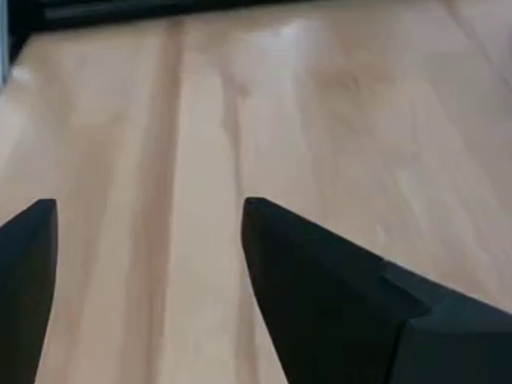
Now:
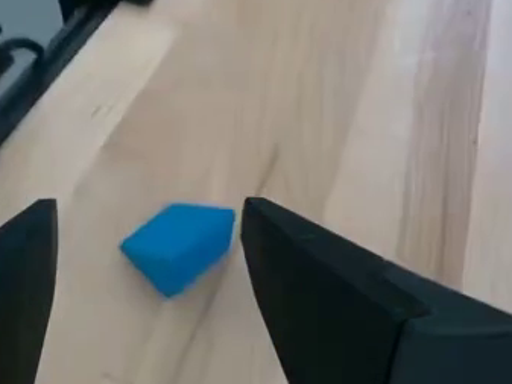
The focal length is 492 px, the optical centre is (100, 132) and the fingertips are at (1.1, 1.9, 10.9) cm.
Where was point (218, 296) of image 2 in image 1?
out of view
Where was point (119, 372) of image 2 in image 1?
out of view
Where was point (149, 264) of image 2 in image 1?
out of view
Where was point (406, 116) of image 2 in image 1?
[127, 244]
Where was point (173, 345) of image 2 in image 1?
out of view
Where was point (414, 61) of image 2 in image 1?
[131, 197]
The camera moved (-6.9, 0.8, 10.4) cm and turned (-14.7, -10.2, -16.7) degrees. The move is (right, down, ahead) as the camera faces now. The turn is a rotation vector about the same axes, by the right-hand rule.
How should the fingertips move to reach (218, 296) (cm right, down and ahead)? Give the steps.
In image 1: out of view, so can't triangulate
Depth by eye ≈ 17.1 cm
Right of the camera = (x − centre x) × depth / focal length = (218 − 100) × 17.1 / 492 = 4.1 cm
Down from the camera = (y − centre y) × depth / focal length = (296 − 132) × 17.1 / 492 = 5.7 cm
From the fingertips = (right, down, depth) − fingertips = (4.1, 5.7, 17.1) − (1.1, 1.9, 10.9) = (3.0, 3.8, 6.2) cm
Between the fingers? no
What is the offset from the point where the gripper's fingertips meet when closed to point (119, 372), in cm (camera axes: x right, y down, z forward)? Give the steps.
In image 1: out of view, so can't triangulate
Depth by eye ≈ 15.9 cm
Right of the camera = (x − centre x) × depth / focal length = (119 − 100) × 15.9 / 492 = 0.6 cm
Down from the camera = (y − centre y) × depth / focal length = (372 − 132) × 15.9 / 492 = 7.8 cm
From the fingertips = (right, down, depth) − fingertips = (0.6, 7.8, 15.9) − (1.1, 1.9, 10.9) = (-0.5, 5.9, 5.0) cm
Between the fingers? no
